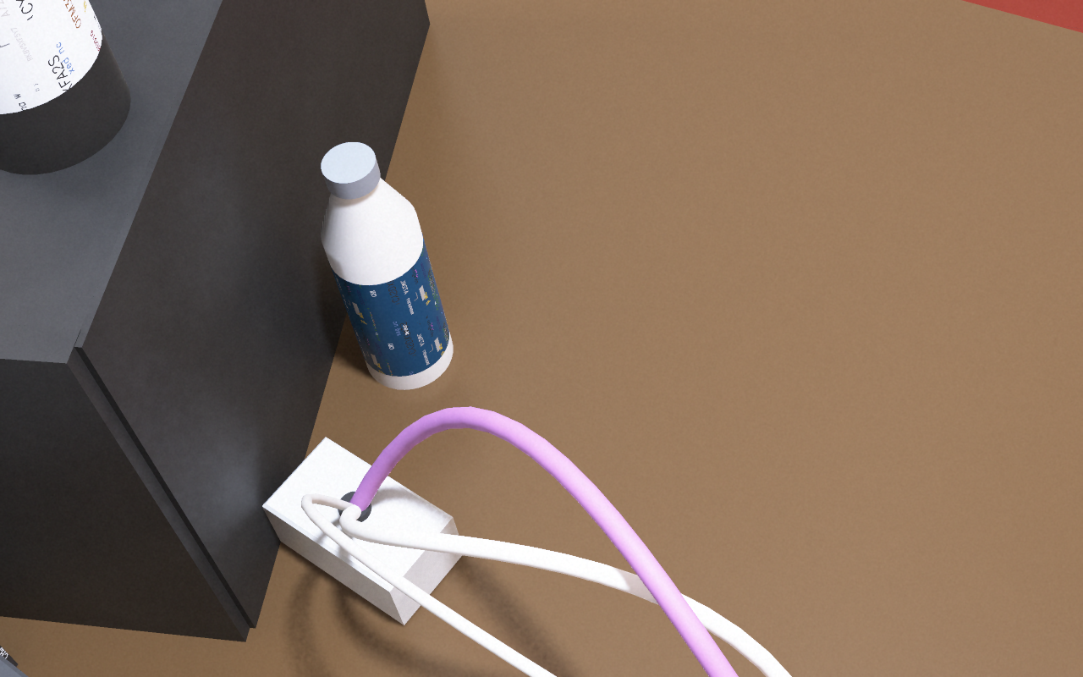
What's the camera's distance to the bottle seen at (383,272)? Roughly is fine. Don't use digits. thirty-four inches
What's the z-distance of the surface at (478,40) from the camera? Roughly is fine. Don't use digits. forty-four inches
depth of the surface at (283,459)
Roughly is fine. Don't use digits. thirty-five inches
